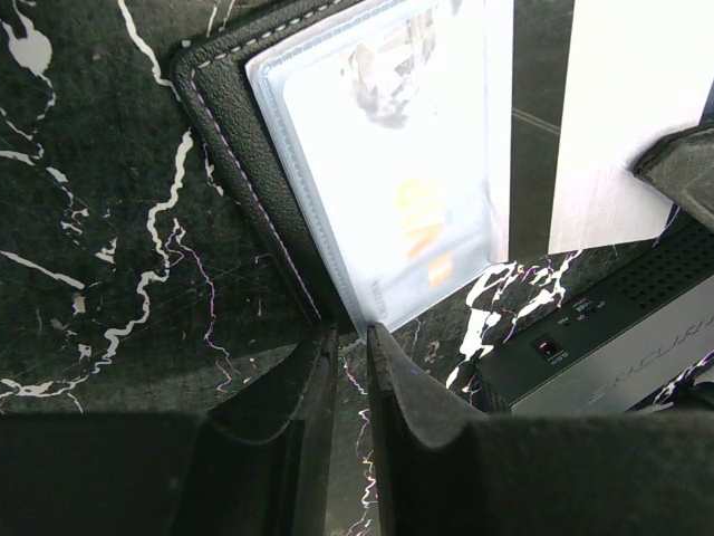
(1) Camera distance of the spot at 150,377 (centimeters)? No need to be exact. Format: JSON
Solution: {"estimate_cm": 13}
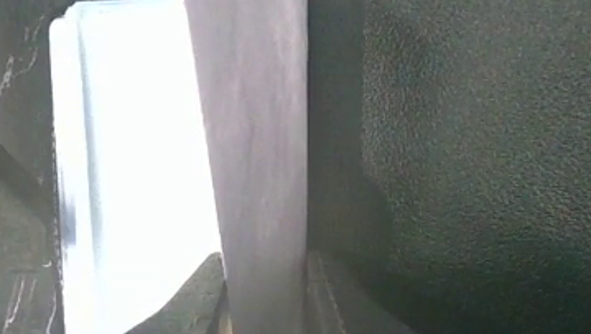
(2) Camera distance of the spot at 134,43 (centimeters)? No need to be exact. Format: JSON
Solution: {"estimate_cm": 17}
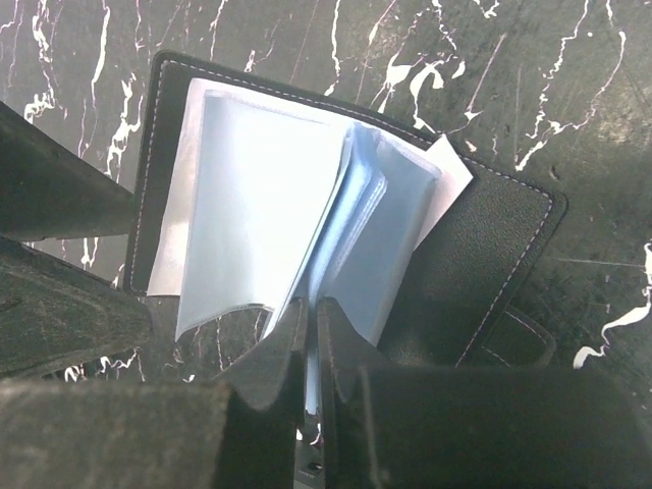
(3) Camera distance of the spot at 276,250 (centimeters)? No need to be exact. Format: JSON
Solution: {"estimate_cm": 15}
